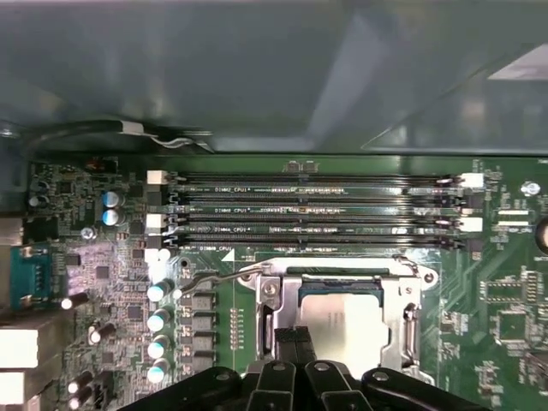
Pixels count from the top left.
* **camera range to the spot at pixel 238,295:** 0.175m.
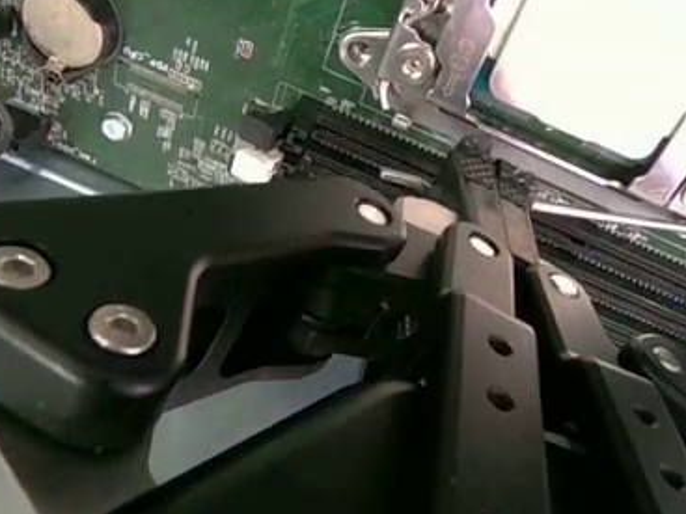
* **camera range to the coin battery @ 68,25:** 0.175m.
